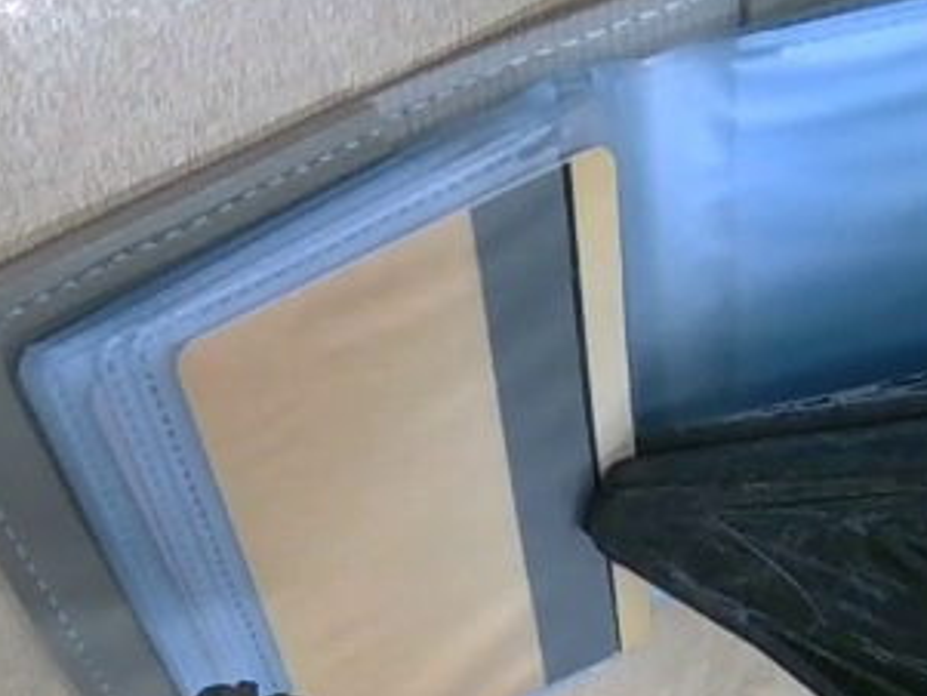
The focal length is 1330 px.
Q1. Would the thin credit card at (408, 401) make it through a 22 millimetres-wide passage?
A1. no

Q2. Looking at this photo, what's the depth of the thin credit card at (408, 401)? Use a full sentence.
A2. The estimated depth of the thin credit card at (408, 401) from the camera is 15.9 centimetres.

